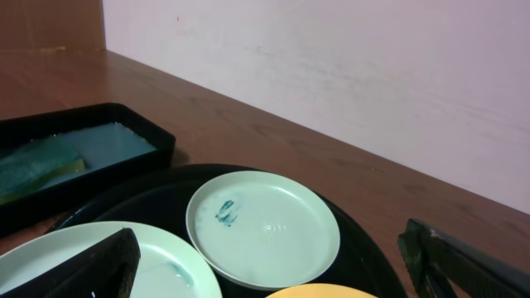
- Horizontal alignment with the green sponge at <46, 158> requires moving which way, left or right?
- I'm going with left.
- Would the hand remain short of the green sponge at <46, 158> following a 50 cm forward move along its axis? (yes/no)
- no
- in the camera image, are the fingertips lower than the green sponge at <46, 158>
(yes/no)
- Yes.
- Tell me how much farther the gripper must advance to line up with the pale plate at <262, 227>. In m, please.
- That'd be 0.194 m.
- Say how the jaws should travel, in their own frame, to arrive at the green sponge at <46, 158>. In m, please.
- Move 0.289 m to the left, 0.089 m down and 0.242 m forward.
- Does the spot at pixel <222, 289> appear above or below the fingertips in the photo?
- The spot at pixel <222, 289> appears below the fingertips in the photo.
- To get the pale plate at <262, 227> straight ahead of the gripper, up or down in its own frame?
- In gripper coordinates, pointing straight at the pale plate at <262, 227> requires the gripper to move down.
